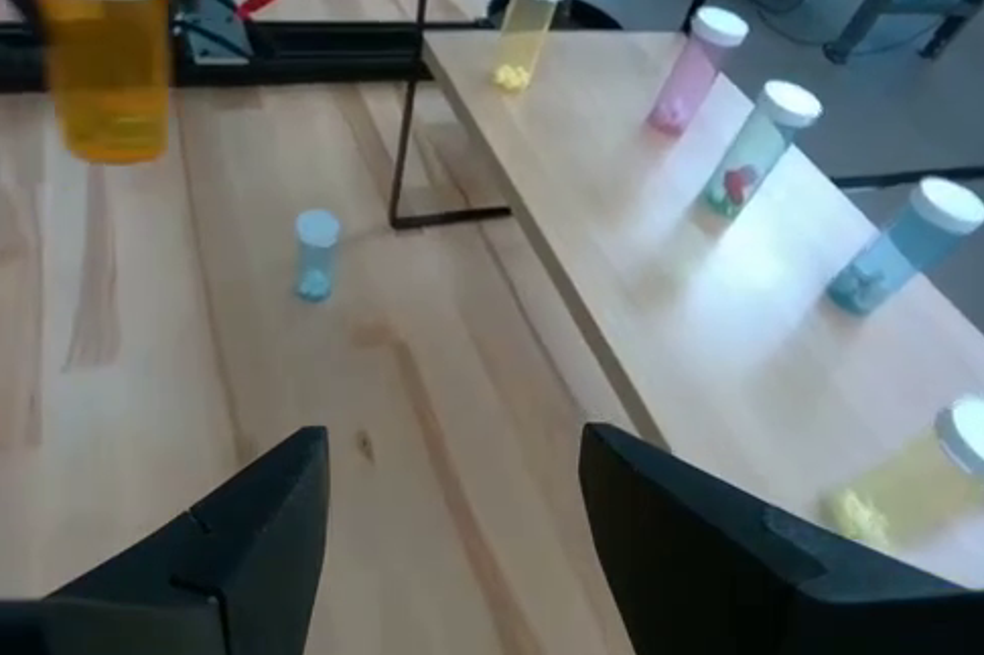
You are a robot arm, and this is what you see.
jaws-to-white cap located at column 946, row 201 translation (millimetres; count right and up and forward as positive): +206, +19, +171
end effector lateral offset to the pink bottle located at column 721, row 29 (millimetres; count right as positive): +145
TCP lateral offset to the yellow bottle located at column 108, row 21 (millimetres; count right as positive): -104
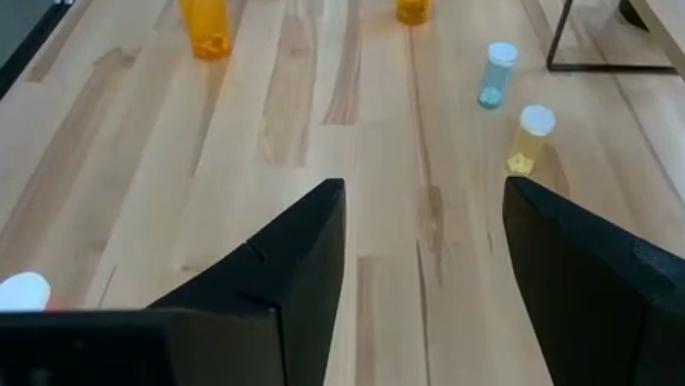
end effector lateral offset to the bluish bottle located at column 502, row 53 (millimetres; count right as positive): +90
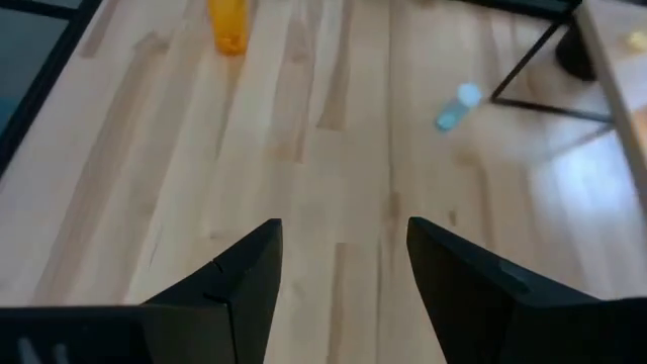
end effector lateral offset to the white cap located at column 468, row 94 (millimetres; use signs: + is right): +148
